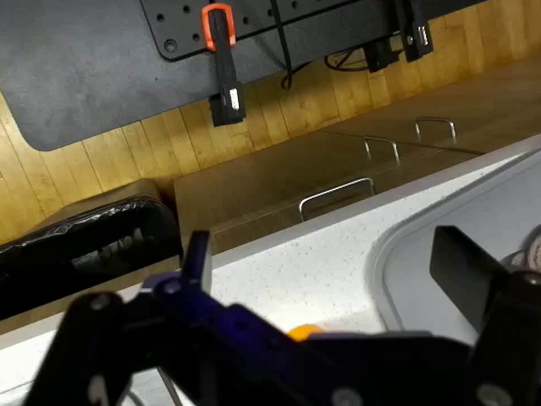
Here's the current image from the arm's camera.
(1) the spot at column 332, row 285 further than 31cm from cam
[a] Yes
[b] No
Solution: [a]
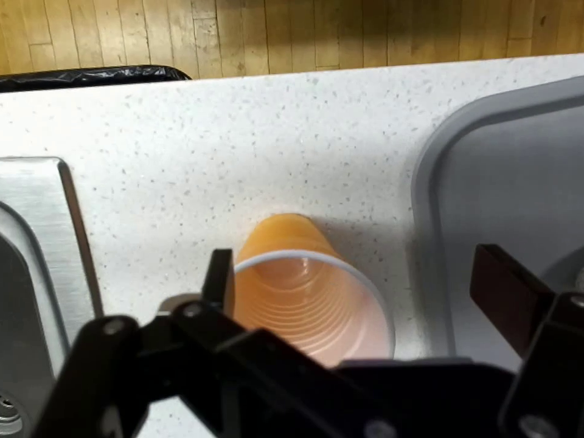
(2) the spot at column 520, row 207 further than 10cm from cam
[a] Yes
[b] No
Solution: [a]
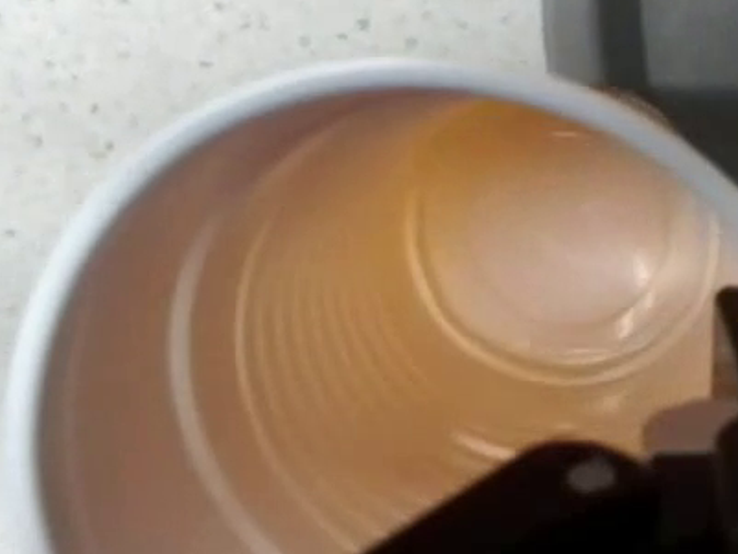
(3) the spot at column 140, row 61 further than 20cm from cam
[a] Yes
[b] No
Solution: [a]
